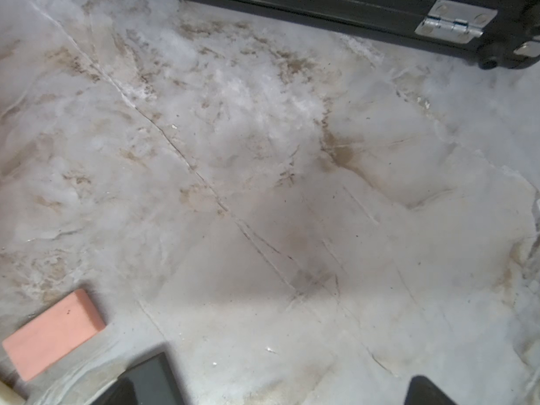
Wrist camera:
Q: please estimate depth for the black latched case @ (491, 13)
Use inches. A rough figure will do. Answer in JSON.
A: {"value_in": 6}
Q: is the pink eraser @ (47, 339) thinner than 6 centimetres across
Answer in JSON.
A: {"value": true}
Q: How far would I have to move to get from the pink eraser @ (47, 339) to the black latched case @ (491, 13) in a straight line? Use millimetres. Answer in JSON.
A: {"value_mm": 281}
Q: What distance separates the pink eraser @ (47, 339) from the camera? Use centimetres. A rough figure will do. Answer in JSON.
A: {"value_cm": 16}
